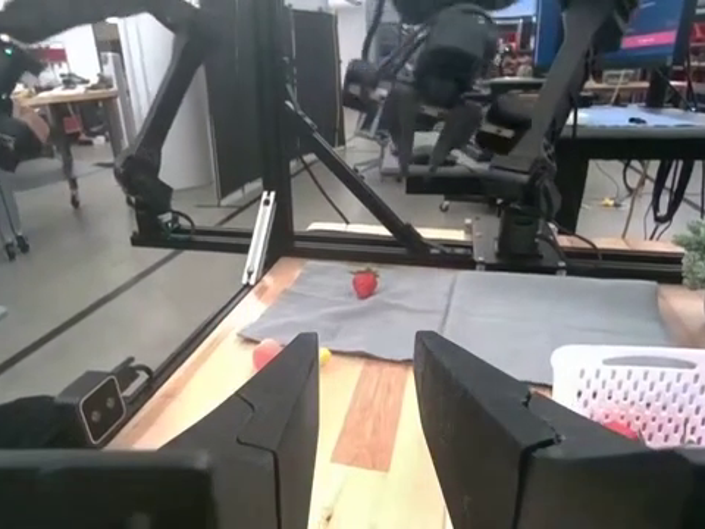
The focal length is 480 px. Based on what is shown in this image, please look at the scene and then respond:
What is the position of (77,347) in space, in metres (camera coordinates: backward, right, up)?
(-1.973, -1.188, -0.358)

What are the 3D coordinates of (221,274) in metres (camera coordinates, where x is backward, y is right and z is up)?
(-2.728, -0.765, -0.056)

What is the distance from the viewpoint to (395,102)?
47.6 centimetres

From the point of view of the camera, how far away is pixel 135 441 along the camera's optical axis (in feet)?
1.269

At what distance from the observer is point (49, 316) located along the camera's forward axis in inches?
87.39

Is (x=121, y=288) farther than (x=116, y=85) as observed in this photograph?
No

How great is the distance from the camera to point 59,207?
154.18 inches

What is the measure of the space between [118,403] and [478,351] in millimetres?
348

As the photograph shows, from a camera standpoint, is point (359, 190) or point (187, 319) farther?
point (187, 319)

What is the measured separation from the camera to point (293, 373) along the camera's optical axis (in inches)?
3.19

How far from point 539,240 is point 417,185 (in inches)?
14.70

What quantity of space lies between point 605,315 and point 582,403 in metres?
0.226

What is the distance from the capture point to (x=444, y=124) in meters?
0.488

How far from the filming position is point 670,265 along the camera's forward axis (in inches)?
26.69

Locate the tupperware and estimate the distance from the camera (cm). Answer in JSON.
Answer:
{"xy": [667, 403], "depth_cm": 36.6}

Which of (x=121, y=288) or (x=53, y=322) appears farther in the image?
(x=121, y=288)

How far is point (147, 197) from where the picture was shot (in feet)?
2.554

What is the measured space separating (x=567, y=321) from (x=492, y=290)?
0.099 meters
